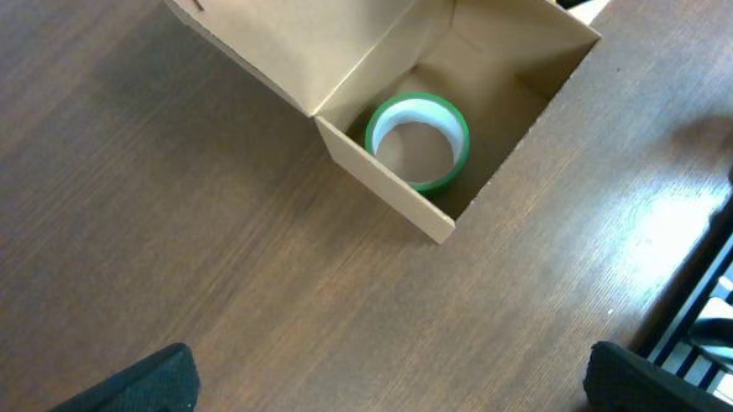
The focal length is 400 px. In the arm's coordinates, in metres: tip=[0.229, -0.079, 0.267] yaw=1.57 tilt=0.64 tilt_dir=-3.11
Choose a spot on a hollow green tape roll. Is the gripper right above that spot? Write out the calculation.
Hollow green tape roll: at (410, 108)
Where the gripper would land: (402, 312)
Offset right in the image ≈ 0.006 m
Offset up in the image ≈ 0.185 m
Image right, in the arm's axes = (cos(yaw), sin(yaw)) = (cos(1.57), sin(1.57)) = (0.001, 1.000)
Image up, in the arm's axes = (-sin(yaw), cos(yaw)) = (-1.000, 0.001)
Move = offset right * image right + offset up * image up = 0.006 * (0.001, 1.000) + 0.185 * (-1.000, 0.001) = (-0.185, 0.006) m
New position = tip + move = (0.229, -0.079) + (-0.185, 0.006) = (0.044, -0.073) m
Length of the move = sqrt((-0.185)^2 + 0.006^2) = 0.185 m
Lined up (within 0.02 m)? 0.185 >= 0.02, so no
